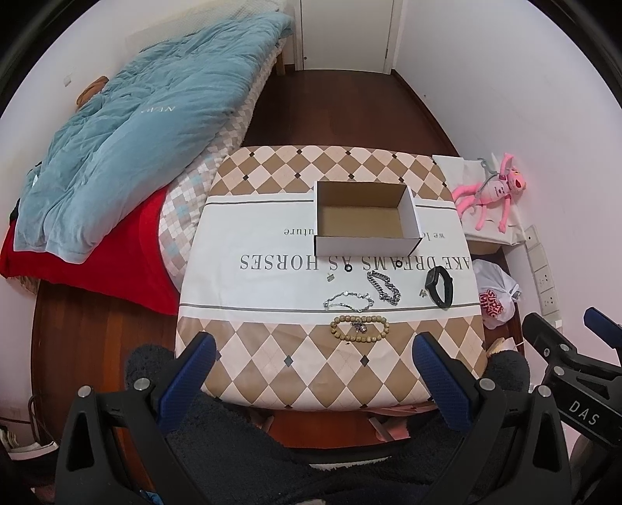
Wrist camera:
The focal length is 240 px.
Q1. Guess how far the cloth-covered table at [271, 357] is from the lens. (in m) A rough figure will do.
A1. 0.36

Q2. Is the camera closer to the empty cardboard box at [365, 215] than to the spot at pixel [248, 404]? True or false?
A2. false

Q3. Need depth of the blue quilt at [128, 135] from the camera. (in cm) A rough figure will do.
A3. 35

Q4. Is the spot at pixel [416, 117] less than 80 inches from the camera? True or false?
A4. true

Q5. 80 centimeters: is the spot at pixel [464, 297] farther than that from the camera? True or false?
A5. false

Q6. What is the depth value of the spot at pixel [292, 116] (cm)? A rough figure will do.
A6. 135

